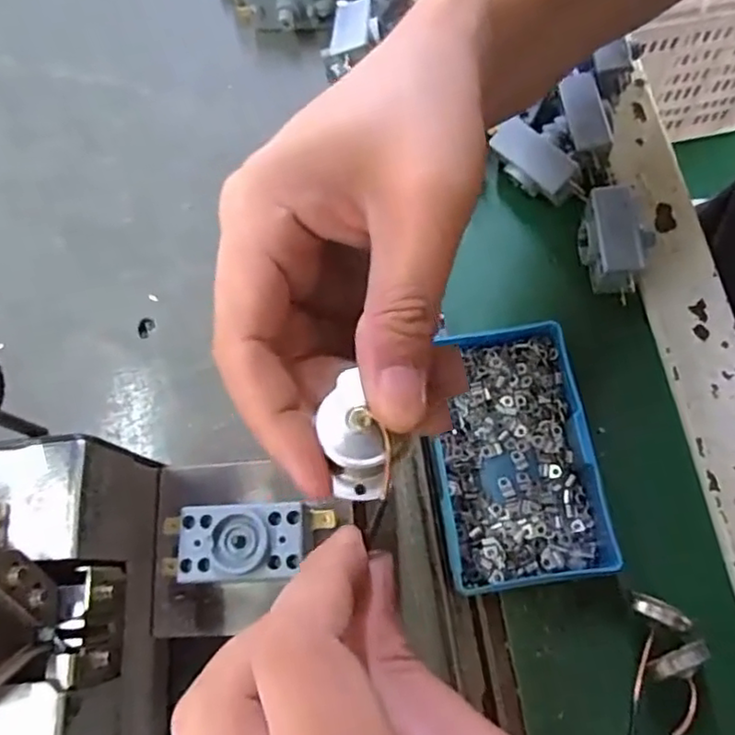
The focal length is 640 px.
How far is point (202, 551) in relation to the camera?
235 mm

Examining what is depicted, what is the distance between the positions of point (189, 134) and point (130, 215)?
5.6 centimetres

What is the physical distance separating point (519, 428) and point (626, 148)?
0.570 ft

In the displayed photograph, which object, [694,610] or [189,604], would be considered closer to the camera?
[189,604]

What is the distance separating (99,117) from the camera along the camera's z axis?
0.358 meters

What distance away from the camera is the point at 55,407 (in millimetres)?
306

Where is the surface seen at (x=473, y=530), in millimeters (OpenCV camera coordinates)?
(48, 73, 288)

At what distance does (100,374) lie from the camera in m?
0.311

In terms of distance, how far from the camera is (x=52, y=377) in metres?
0.311

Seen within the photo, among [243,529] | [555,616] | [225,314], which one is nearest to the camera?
[225,314]

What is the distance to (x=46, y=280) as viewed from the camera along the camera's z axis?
1.070ft

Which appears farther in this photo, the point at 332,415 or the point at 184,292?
the point at 184,292

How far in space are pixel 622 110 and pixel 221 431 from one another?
283 millimetres

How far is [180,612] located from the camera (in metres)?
0.247

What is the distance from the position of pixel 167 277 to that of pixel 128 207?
0.163ft

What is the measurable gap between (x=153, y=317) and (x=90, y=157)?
10.5 centimetres

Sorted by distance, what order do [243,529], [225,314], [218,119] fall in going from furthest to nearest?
[218,119]
[243,529]
[225,314]

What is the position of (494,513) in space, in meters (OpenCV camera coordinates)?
(0.058, 0.067, 0.292)

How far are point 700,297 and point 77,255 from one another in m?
0.318

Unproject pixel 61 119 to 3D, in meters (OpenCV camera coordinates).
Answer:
(-0.173, -0.140, 0.361)

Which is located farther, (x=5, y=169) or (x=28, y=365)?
(x=5, y=169)

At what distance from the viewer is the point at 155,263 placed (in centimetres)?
32.6

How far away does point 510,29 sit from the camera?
206 millimetres
